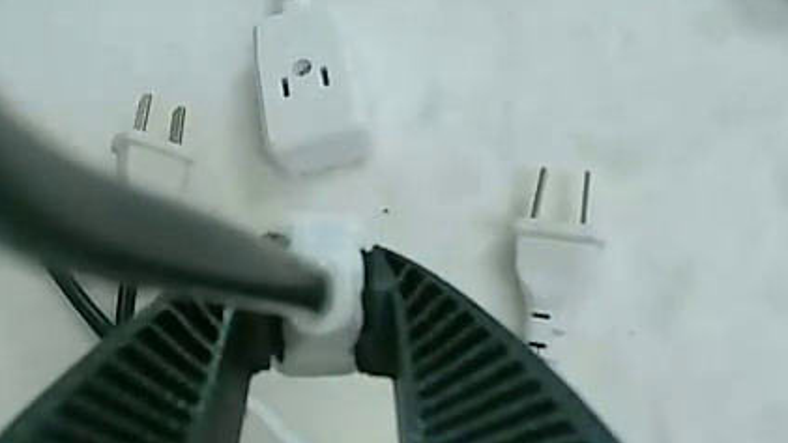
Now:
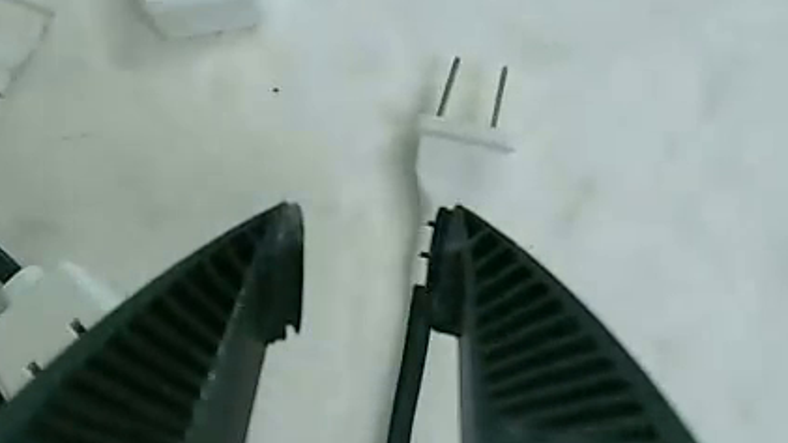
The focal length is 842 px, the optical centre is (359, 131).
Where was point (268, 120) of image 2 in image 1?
[381, 237]
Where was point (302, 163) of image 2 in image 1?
hidden
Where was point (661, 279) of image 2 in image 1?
[763, 356]
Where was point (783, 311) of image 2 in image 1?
out of view
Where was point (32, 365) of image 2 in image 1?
out of view
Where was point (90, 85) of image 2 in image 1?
[226, 219]
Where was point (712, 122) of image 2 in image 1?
out of view
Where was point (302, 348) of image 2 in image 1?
hidden
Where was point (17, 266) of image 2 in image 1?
hidden
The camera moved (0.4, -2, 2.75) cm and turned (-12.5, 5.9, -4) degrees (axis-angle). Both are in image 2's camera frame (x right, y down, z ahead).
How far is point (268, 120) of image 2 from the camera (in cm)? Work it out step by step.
Same point in image 1: (381, 237)
Lens distortion: small
With the camera's turn undone = (381, 237) rotated by (12.5, -5.9, 4) degrees = (293, 51)
Disparity in y = 51 − 120 = -69 px
Pixels from centre = 51 − 131 = -80 px
Depth = (focal length × move down − pixels from centre × move ahead) ÷ disparity = (842 × (-2) − (-80) × 2.75) ÷ (-69) = (-1684 − (-220)) ÷ (-69) = -1464 ÷ (-69) = 21.2 cm
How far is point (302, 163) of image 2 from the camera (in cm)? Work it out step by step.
Same point in image 1: hidden, so can't triangulate
Depth ≈ 20.6 cm
